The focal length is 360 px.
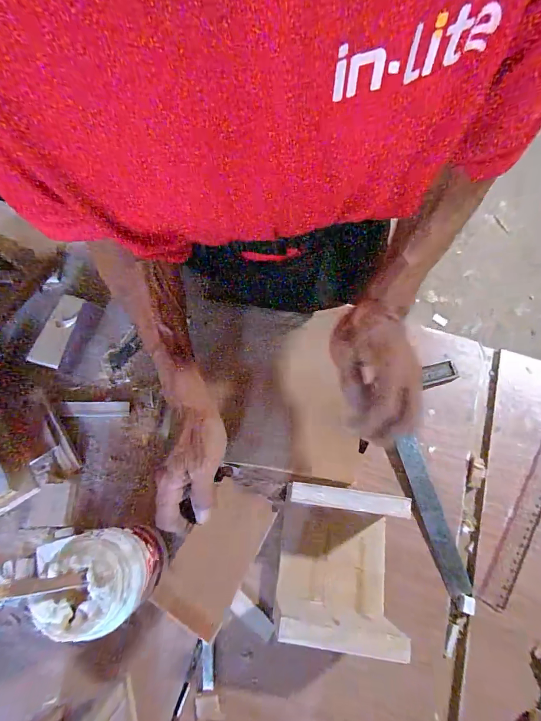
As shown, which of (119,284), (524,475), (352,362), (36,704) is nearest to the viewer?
(352,362)

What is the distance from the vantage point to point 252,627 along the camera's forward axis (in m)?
0.381

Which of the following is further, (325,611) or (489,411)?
(489,411)

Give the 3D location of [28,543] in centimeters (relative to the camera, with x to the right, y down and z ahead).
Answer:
(-27.1, 20.6, 40.8)

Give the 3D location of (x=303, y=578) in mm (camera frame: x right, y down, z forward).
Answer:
(34, 228, 381)

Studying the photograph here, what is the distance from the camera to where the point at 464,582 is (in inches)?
15.64

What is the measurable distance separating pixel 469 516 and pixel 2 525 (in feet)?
1.754

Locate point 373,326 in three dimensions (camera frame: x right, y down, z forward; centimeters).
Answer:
(9.2, -3.0, 32.3)

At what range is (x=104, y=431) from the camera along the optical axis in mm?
449

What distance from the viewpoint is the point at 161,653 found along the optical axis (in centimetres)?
36.9

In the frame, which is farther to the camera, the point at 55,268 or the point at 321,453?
the point at 55,268

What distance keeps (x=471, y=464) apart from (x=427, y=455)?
5.2cm

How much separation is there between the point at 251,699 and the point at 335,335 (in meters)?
0.371

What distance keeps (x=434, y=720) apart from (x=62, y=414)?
1.669 ft

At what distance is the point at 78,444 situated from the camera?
43.9cm

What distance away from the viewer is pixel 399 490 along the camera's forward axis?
16.81 inches

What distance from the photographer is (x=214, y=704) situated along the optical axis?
1.180ft

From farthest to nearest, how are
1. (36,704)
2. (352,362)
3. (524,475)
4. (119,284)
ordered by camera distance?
(119,284)
(524,475)
(36,704)
(352,362)

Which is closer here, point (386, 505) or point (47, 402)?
point (386, 505)

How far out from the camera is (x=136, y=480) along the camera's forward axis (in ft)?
1.406

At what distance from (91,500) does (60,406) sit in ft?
0.398

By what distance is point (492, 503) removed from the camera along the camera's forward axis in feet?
1.398

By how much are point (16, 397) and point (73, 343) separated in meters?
0.090
